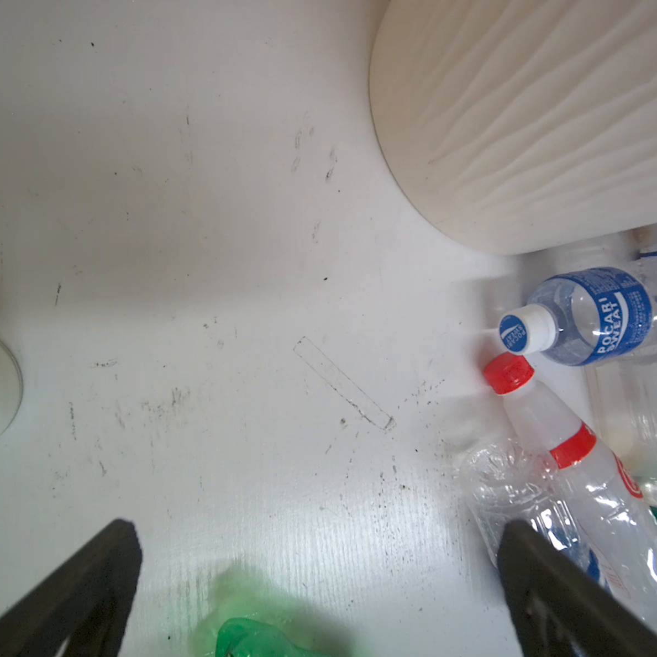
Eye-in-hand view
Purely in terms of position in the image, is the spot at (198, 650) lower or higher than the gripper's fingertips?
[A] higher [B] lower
[B]
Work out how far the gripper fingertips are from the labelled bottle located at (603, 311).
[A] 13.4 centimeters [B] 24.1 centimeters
[B]
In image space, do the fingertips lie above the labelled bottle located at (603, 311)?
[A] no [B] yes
[A]
